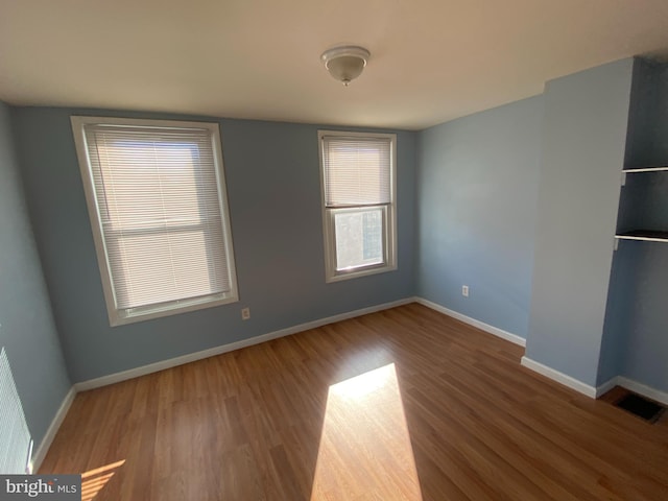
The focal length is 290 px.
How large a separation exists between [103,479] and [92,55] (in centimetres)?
225

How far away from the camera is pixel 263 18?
1202 mm

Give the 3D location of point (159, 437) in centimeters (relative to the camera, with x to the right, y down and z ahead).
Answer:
(-115, 123, 188)

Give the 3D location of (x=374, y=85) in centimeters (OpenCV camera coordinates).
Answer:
(28, -115, 199)

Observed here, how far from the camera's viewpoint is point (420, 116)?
9.64 ft

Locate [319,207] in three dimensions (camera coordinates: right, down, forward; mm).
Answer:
(-158, -487, 3229)

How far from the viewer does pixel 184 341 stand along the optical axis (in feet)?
8.95

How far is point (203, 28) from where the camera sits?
1255 millimetres

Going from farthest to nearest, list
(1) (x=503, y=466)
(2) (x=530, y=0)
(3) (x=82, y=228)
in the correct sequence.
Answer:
(3) (x=82, y=228) > (1) (x=503, y=466) > (2) (x=530, y=0)

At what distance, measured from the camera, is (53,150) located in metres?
2.13

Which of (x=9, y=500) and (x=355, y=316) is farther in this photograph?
(x=355, y=316)

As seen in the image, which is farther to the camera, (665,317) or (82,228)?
(82,228)

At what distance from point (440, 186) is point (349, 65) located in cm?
228

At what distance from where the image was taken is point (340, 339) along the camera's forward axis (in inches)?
121

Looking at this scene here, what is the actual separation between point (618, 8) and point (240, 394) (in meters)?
3.10

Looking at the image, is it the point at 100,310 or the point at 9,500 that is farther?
the point at 100,310

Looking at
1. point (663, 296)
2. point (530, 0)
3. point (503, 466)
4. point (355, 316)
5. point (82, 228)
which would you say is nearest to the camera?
point (530, 0)

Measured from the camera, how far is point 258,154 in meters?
2.83

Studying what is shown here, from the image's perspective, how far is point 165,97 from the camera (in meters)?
2.07

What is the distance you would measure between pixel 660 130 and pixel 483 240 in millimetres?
1453

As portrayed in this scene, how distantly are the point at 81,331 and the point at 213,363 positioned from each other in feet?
3.52

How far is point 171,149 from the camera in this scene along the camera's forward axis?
250cm

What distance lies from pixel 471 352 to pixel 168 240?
2971mm
